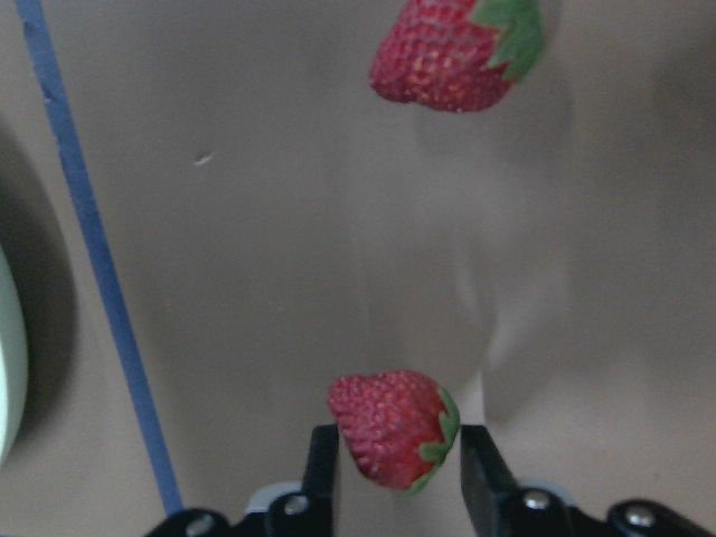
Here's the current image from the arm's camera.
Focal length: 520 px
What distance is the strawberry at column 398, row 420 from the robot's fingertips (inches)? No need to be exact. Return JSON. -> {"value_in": 1}
